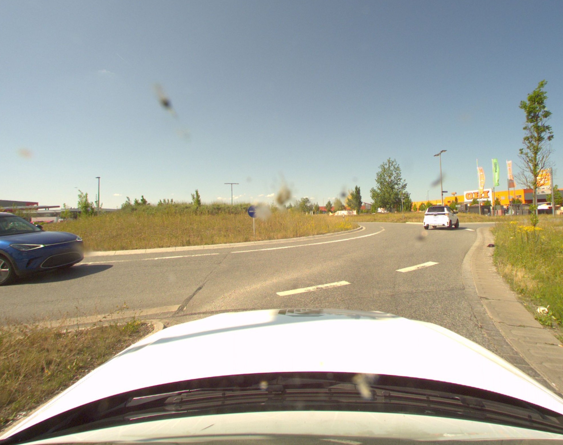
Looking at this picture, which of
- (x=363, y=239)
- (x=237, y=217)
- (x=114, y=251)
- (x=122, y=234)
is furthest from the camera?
(x=237, y=217)

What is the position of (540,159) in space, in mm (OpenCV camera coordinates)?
(10865, -2587, 10786)

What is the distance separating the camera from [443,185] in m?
26.5

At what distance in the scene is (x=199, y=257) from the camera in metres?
9.00

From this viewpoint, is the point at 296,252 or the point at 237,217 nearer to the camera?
the point at 296,252

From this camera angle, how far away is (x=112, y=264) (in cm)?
833

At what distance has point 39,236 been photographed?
7248 millimetres

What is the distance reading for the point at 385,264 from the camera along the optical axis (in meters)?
6.75

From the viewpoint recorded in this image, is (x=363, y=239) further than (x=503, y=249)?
Yes

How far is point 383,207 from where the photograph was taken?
50911 mm

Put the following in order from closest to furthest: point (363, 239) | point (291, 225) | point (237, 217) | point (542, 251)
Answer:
point (542, 251), point (363, 239), point (291, 225), point (237, 217)

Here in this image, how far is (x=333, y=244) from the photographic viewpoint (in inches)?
419

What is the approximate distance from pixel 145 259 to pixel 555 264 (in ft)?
34.5

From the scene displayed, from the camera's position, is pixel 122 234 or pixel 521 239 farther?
pixel 122 234

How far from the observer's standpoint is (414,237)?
12393 millimetres

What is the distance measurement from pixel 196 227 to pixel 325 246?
749 centimetres

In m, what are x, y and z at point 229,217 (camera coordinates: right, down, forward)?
(-3.03, -0.31, 16.66)

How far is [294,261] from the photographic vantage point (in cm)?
768

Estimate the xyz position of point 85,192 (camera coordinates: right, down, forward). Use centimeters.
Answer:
(-3384, -517, 4964)

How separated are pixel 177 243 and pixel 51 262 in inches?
175

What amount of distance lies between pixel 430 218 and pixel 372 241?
7.42 meters

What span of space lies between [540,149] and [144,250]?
1617 centimetres

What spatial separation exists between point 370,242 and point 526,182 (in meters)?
7.13
